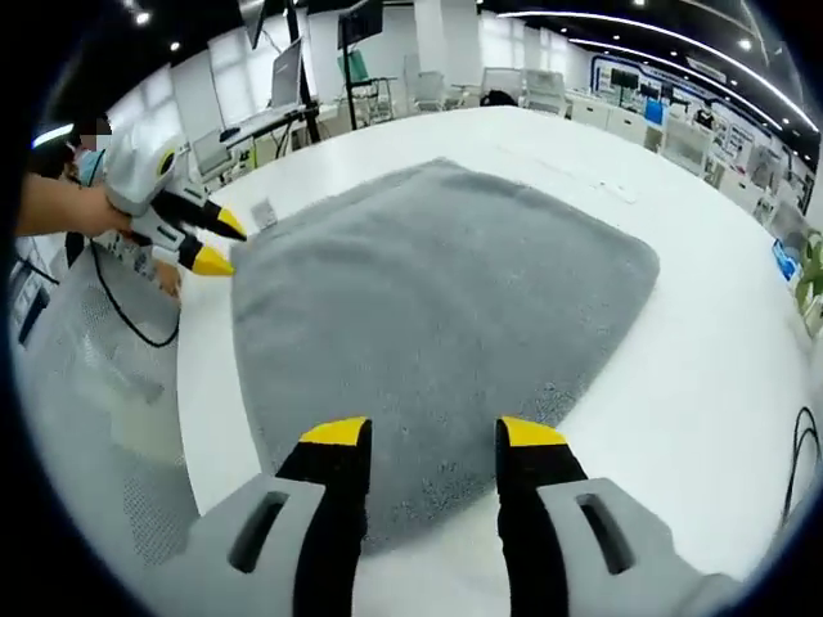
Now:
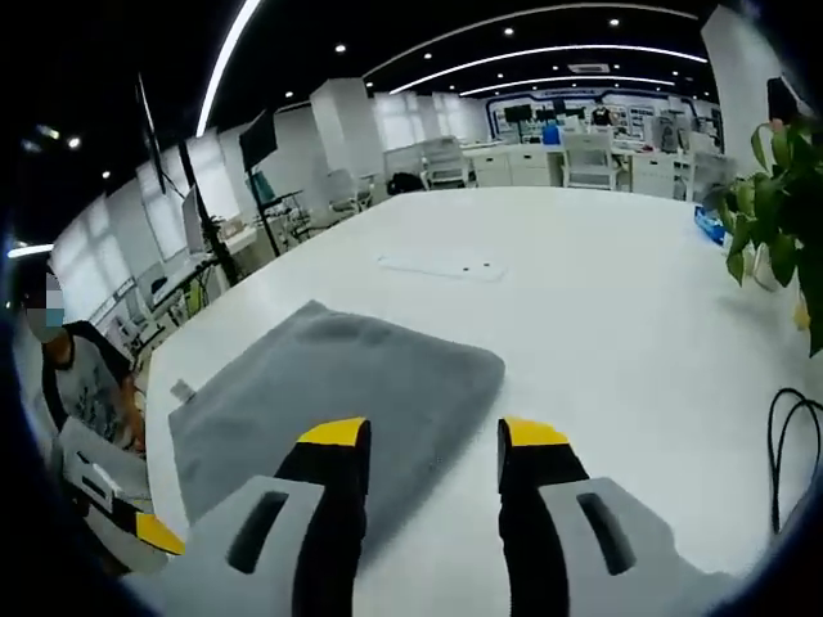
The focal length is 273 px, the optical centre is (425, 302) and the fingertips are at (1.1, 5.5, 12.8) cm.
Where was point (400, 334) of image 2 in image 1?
[560, 207]
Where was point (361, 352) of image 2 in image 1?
[518, 210]
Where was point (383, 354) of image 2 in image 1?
[543, 218]
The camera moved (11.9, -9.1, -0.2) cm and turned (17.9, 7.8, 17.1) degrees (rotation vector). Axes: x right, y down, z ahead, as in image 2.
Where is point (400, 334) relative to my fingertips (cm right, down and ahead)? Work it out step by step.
Match in image 1: (560, 207)
Lens distortion: too large to triangulate
Depth by eye ≈ 32.8 cm
Right of the camera = (x − centre x) × depth / focal length = (400 − 425) × 32.8 / 273 = -3.0 cm
Down from the camera = (y − centre y) × depth / focal length = (334 − 302) × 32.8 / 273 = 3.8 cm
Offset = (right, down, depth) − fingertips = (-3.0, 3.8, 32.8) − (1.1, 5.5, 12.8) = (-4.1, -1.7, 20.0) cm
Would the fingertips close on that exact spot? no
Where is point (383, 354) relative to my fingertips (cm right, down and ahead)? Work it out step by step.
Match in image 1: (543, 218)
Lens distortion: too large to triangulate
Depth by eye ≈ 30.6 cm
Right of the camera = (x − centre x) × depth / focal length = (383 − 425) × 30.6 / 273 = -4.7 cm
Down from the camera = (y − centre y) × depth / focal length = (354 − 302) × 30.6 / 273 = 5.8 cm
Offset = (right, down, depth) − fingertips = (-4.7, 5.8, 30.6) − (1.1, 5.5, 12.8) = (-5.8, 0.3, 17.8) cm
Would the fingertips close on that exact spot? no
